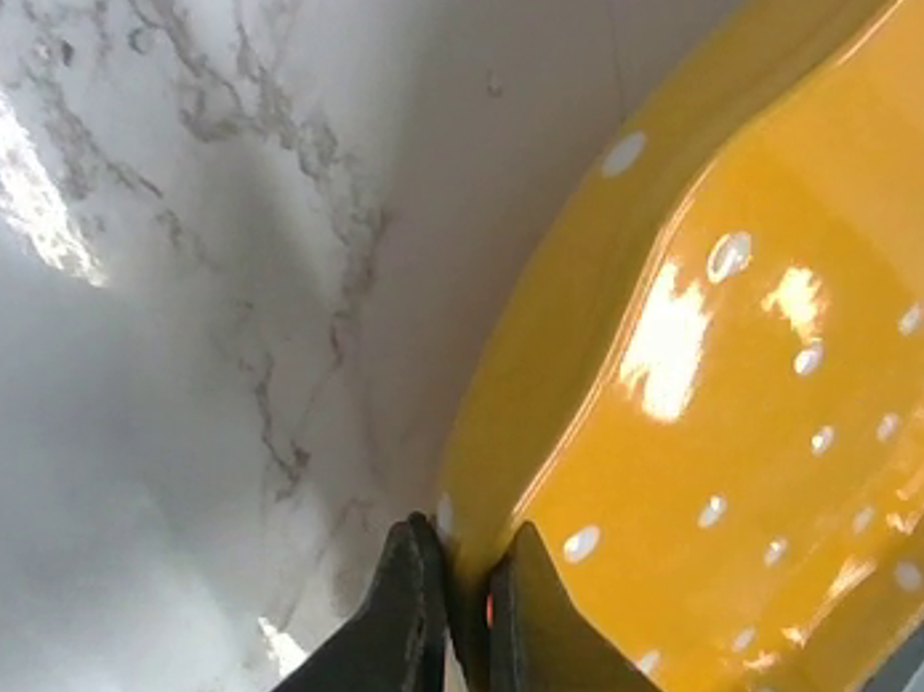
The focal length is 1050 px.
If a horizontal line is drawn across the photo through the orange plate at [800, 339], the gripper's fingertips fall below it.
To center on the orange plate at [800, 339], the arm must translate right.
